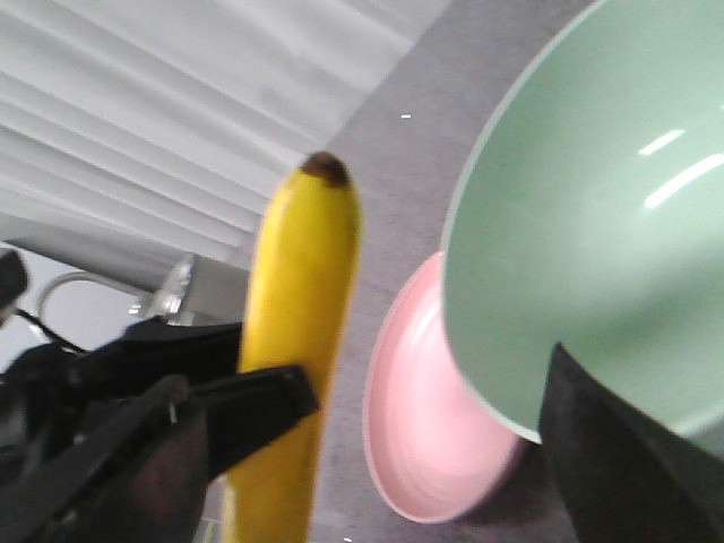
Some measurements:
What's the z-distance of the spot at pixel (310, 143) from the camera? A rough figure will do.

Close to 1.00 m.

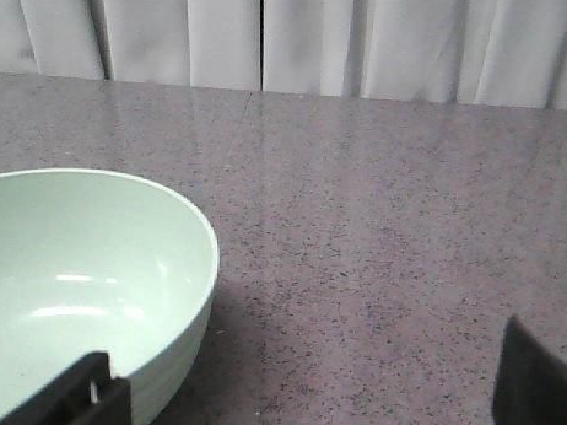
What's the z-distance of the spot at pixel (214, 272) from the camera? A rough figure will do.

Close to 0.30 m.

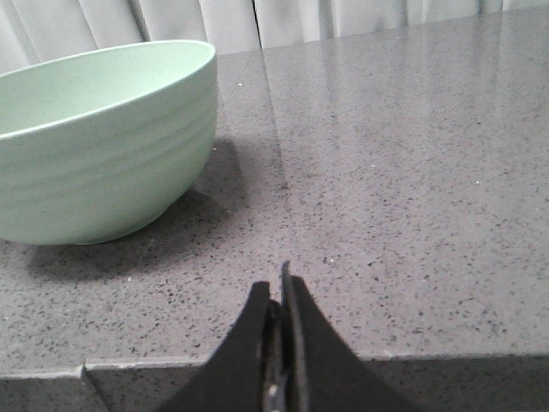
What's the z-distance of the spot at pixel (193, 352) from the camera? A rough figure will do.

Close to 0.20 m.

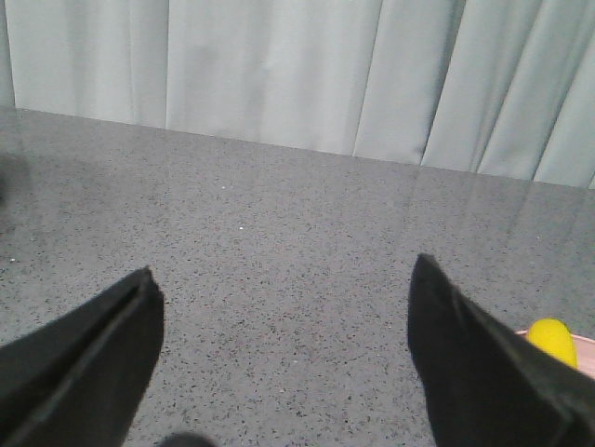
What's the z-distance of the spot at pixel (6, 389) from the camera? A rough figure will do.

Close to 0.06 m.

